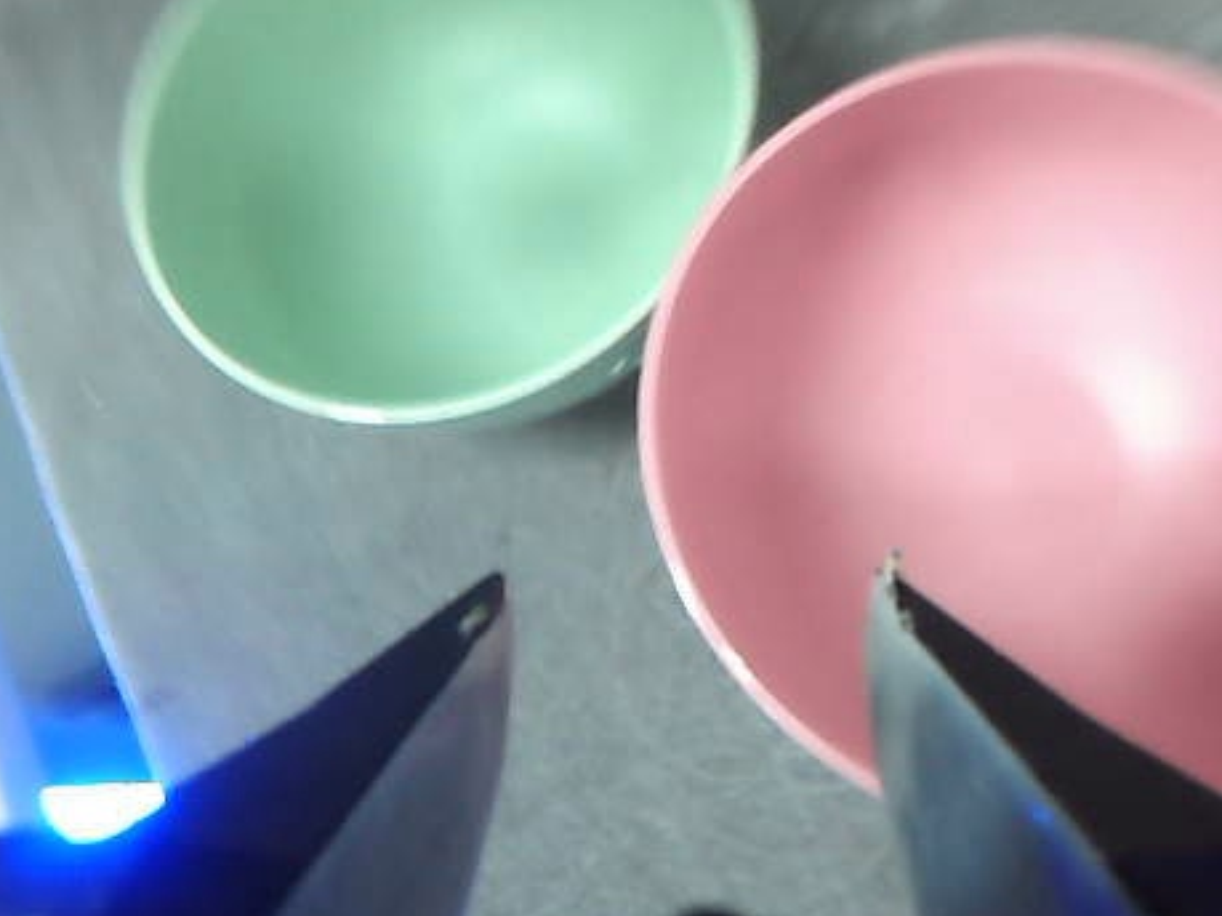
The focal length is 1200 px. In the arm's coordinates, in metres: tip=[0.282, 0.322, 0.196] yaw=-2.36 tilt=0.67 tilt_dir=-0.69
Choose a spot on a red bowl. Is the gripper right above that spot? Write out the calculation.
Red bowl: pixel (1071, 406)
Where the gripper would land: (721, 653)
Gap right in the image ≈ 0.082 m
Gap up in the image ≈ 0.063 m
Image right, in the arm's axes = (cos(yaw), sin(yaw)) = (cos(-2.36), sin(-2.36)) = (-0.710, -0.704)
Image up, in the arm's axes = (-sin(yaw), cos(yaw)) = (0.704, -0.710)
Move = gap right × image right + gap up × image up = 0.082 × (-0.710, -0.704) + 0.063 × (0.704, -0.710) = (-0.014, -0.102) m
Target = tip + move = (0.282, 0.322) + (-0.014, -0.102) = (0.268, 0.220) m
Distance to move = √((-0.014)² + (-0.102)²) = 0.103 m
Lined up (within 0.02 m)? 0.103 ≥ 0.02, so no
